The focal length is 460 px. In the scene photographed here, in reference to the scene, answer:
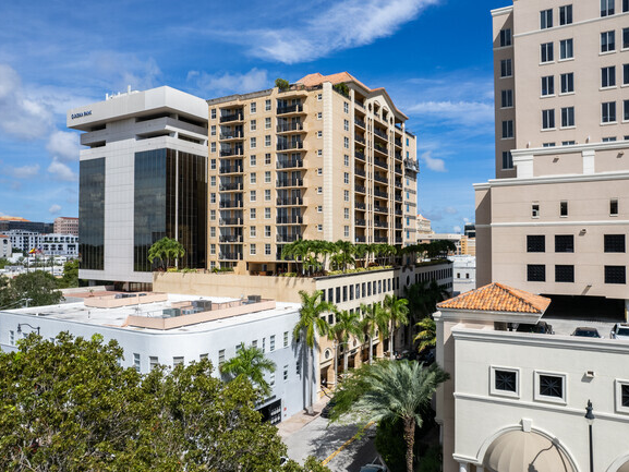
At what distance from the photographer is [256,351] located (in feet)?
140

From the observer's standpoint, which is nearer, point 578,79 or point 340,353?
point 578,79

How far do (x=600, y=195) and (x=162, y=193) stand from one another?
64057mm

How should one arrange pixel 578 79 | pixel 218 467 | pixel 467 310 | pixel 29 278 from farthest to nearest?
pixel 29 278 > pixel 578 79 > pixel 467 310 > pixel 218 467

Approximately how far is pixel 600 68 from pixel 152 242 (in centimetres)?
6734

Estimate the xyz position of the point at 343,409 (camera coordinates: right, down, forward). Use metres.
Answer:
(2.64, 15.61, 41.21)

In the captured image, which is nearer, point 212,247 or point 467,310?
point 467,310

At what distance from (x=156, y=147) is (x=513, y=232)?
61.5 metres

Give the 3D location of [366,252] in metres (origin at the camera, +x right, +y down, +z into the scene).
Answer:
(8.53, 2.66, 74.83)

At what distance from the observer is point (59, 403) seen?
2083 centimetres

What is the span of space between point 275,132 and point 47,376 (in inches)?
2183

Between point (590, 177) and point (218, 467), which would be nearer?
point (218, 467)

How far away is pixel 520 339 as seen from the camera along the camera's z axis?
24616 mm

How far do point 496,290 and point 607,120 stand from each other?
2398cm

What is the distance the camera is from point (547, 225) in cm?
3727

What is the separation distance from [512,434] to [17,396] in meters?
24.2

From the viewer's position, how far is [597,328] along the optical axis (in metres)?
31.8

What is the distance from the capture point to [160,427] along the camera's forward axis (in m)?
22.0

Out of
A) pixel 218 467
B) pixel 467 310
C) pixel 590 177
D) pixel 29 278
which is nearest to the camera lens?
pixel 218 467

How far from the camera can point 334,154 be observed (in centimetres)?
6937

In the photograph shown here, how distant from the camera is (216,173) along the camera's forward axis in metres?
77.4

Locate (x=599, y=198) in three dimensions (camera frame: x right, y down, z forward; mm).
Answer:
(21863, -2855, 35476)

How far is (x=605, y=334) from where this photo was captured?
30071 mm
